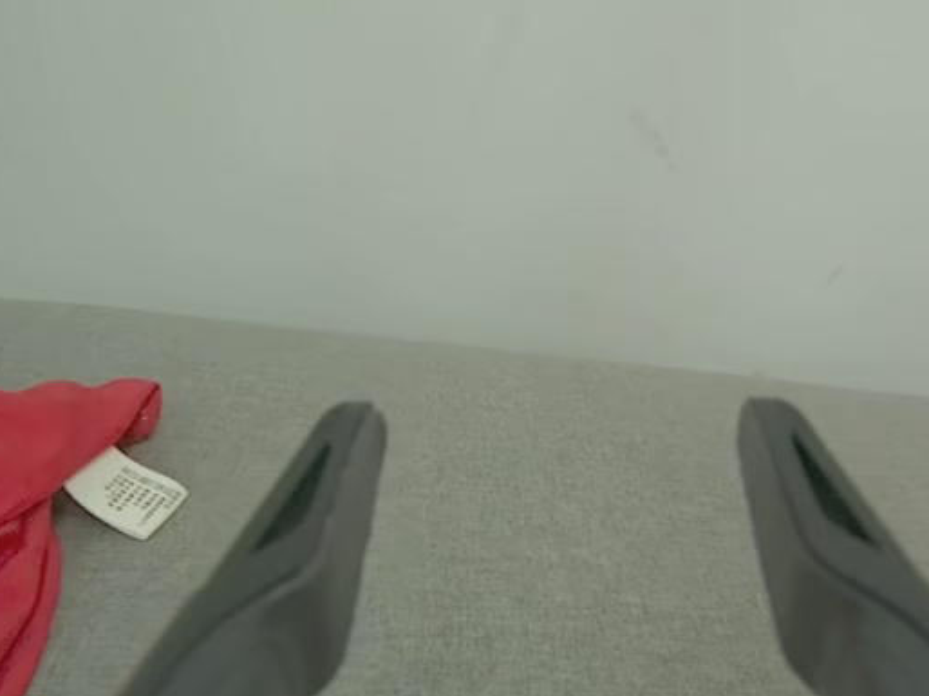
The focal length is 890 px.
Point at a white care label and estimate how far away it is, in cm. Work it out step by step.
Pixel: (125, 492)
Edge pixels: (87, 466), (167, 519)
Apparent size = √((167 - 87)² + (519 - 466)²) = 96 px
Physical size ≈ 3.0 cm
Distance from the camera = focal length × physical size / apparent size = 890 × 3.0 / 96 = 27.8 cm
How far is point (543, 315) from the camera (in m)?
0.650
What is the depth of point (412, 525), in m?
0.293
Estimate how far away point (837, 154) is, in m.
0.618
